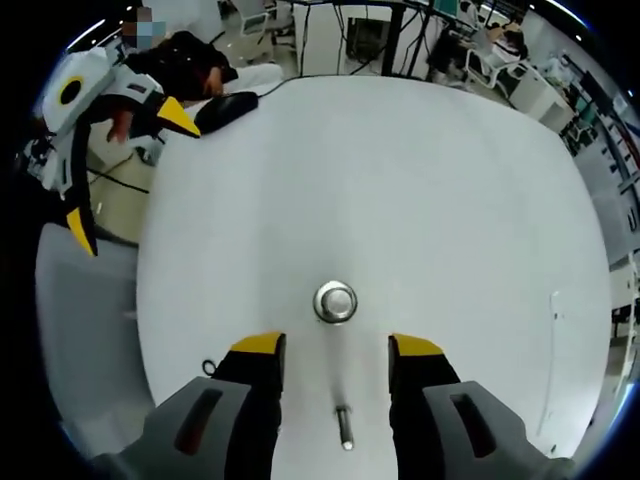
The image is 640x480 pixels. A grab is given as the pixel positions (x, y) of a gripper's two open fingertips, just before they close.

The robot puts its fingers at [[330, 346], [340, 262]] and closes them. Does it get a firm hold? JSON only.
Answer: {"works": true}

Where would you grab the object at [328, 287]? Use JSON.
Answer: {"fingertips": [[335, 334], [337, 274]]}

